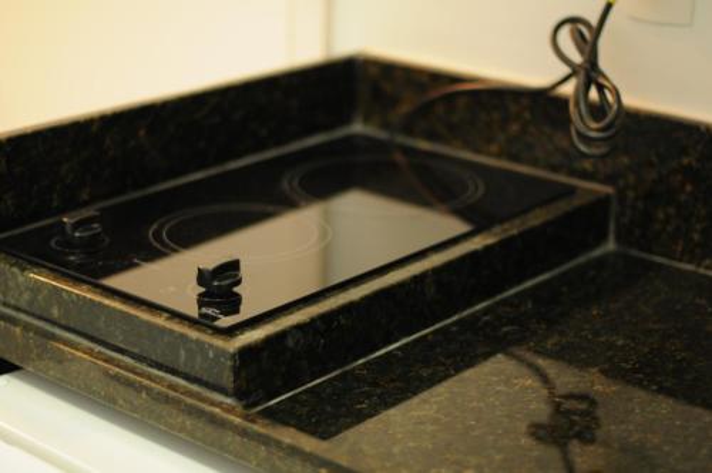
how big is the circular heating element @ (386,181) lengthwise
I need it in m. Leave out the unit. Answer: 0.19
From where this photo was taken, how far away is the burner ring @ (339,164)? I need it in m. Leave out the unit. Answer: 1.92
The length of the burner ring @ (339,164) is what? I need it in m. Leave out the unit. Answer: 0.19
